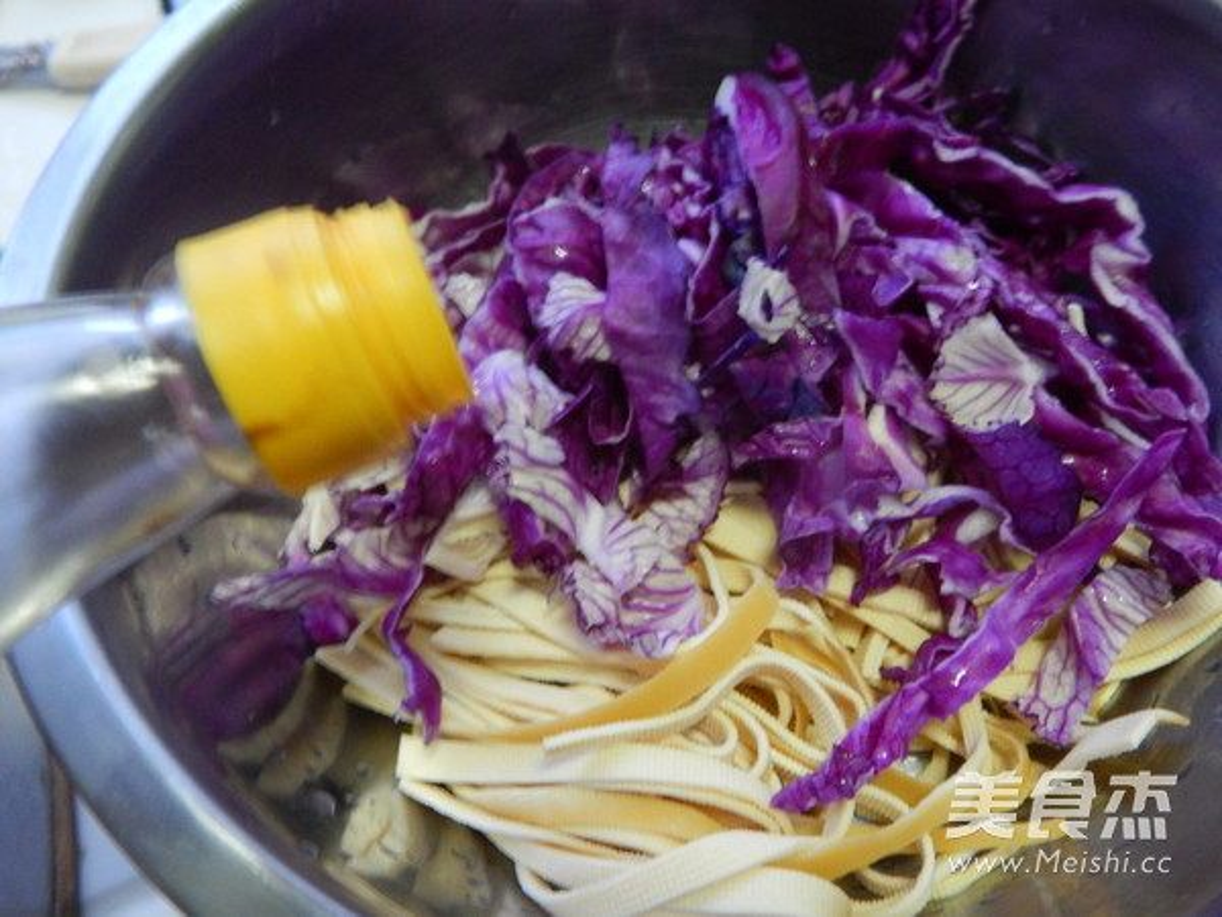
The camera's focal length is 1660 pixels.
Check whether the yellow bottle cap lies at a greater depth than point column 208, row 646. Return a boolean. false
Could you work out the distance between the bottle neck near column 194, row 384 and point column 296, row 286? 0.9 inches
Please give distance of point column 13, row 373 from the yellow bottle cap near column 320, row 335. 1.7 inches
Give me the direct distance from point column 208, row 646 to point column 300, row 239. 3.8 inches
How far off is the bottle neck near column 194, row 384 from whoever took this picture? 8.0 inches
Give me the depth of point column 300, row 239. 7.5 inches
